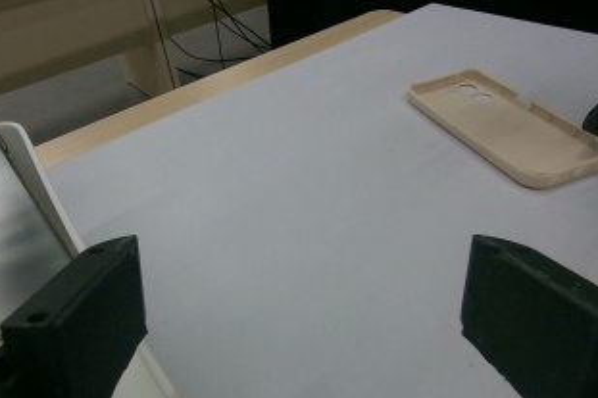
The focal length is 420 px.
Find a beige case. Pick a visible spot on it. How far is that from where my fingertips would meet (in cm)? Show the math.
Where the fingertips would meet: at (305, 256), depth ≈ 11.4 cm
Beige case: at (539, 147), depth ≈ 32.9 cm
Forward = object depth - fingertip depth = 32.9 - 11.4 = 21.5 cm
Right of the fingertips ≈ 20.4 cm
Down from the fingertips ≈ -7.3 cm
Distance = sqrt(forward^2 + right^2 + down^2) = sqrt(21.5^2 + 20.4^2 + (-7.3)^2) = 30.5 cm
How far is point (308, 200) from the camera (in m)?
0.312
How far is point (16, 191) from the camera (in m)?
0.242
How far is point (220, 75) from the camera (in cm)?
54.6
